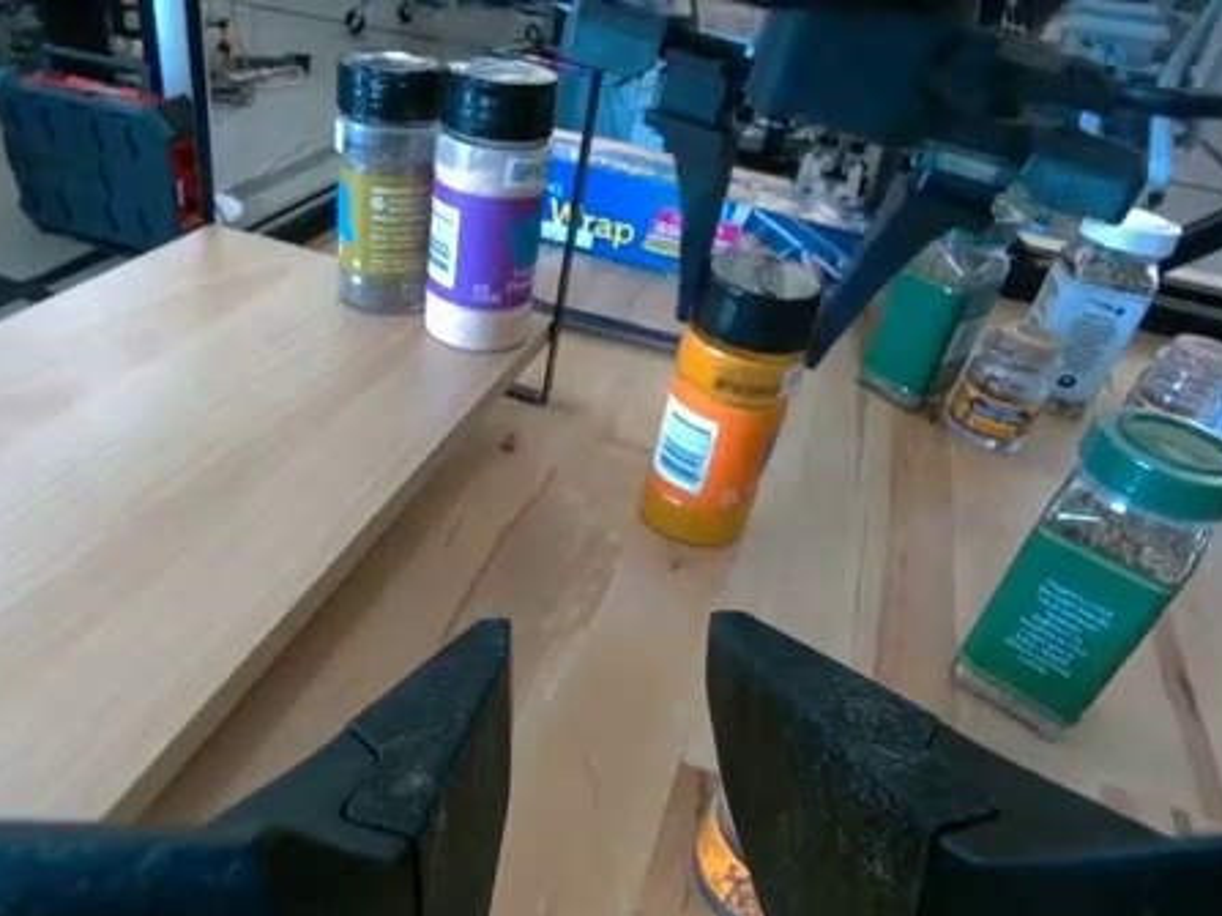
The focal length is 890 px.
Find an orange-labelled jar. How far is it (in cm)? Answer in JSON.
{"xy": [742, 345], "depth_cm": 30.9}
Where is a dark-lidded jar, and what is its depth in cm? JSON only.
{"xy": [1160, 479], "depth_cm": 24.8}
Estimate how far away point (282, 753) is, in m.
0.263
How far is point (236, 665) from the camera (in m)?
0.233
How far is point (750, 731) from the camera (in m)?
0.089
